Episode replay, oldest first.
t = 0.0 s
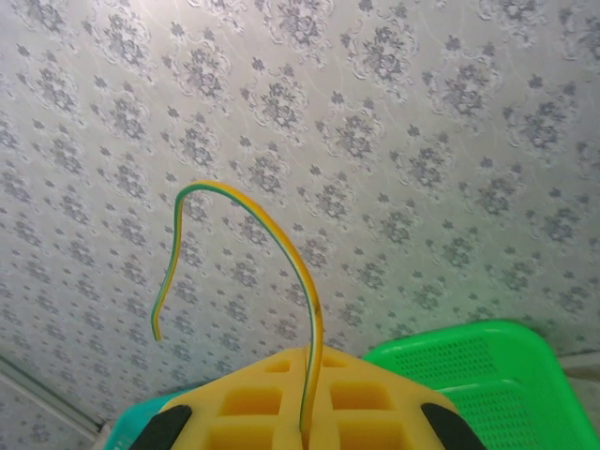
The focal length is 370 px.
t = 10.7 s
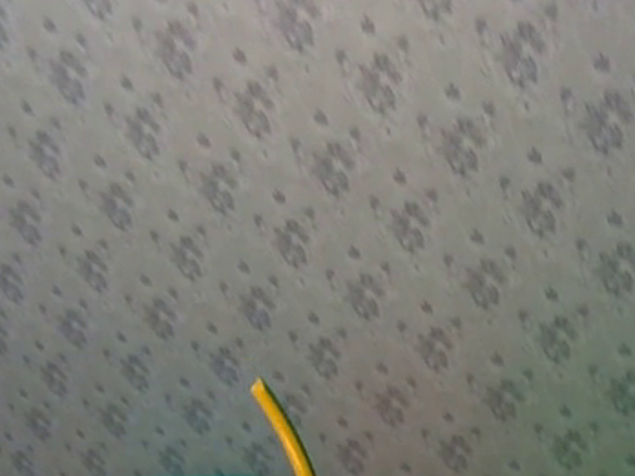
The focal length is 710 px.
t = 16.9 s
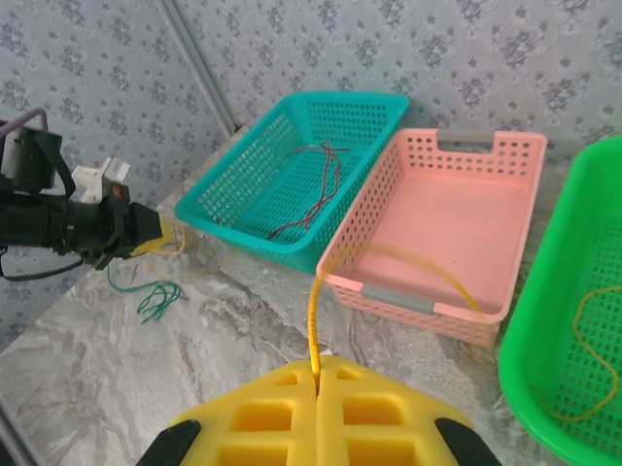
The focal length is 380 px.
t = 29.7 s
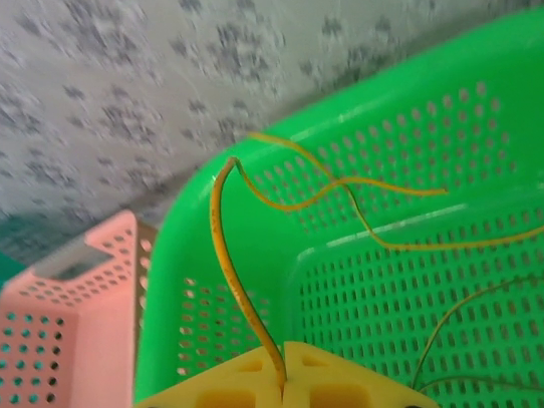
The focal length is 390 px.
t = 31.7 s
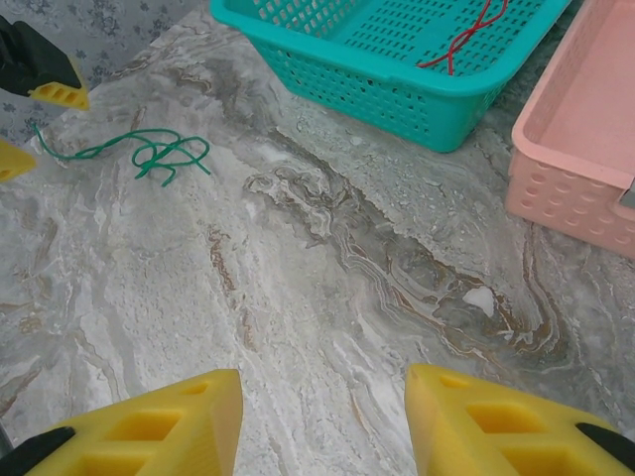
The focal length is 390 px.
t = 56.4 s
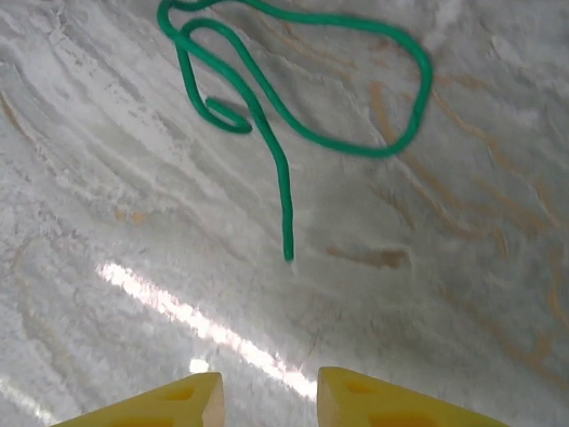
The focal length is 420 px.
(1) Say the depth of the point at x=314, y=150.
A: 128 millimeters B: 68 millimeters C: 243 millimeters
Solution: A
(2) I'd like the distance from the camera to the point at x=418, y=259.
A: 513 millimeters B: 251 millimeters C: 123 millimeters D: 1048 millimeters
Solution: C
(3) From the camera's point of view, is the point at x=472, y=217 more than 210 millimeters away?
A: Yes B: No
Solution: B
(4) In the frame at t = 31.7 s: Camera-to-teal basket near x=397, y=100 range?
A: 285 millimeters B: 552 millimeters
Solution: A
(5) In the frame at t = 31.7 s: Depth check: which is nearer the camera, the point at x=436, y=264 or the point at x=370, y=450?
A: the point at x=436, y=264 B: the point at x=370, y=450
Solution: B
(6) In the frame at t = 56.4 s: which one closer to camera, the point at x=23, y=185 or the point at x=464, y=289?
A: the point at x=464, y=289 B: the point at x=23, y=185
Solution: A
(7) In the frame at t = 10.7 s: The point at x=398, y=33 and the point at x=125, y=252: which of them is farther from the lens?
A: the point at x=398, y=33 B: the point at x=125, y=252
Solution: B
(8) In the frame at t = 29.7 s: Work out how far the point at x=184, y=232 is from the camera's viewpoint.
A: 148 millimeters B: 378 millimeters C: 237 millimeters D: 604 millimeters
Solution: C
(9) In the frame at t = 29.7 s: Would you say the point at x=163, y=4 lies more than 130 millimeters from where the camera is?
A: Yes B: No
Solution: A
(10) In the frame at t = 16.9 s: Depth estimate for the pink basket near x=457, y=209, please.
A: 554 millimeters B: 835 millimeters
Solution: A
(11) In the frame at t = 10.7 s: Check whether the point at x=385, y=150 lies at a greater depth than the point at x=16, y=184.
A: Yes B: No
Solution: B
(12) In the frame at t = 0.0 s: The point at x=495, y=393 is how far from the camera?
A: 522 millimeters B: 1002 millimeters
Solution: A
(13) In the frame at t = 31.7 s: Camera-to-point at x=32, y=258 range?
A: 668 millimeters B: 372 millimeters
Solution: B
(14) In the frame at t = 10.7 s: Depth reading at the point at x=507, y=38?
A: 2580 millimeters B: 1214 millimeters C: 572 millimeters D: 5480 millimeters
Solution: C
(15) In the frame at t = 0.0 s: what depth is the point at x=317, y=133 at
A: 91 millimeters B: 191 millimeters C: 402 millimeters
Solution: C
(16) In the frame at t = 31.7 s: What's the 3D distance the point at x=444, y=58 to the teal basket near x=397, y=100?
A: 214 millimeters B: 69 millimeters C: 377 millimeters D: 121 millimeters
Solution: D
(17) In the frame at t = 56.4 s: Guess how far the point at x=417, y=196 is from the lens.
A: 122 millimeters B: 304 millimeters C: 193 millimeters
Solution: A
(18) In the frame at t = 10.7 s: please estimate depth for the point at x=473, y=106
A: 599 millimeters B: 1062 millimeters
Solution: A
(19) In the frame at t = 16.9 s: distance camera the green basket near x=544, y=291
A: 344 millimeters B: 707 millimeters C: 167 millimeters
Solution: A
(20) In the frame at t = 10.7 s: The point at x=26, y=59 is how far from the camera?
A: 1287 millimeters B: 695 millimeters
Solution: B
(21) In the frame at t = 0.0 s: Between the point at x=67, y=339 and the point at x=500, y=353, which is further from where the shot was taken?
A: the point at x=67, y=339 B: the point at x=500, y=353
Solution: A
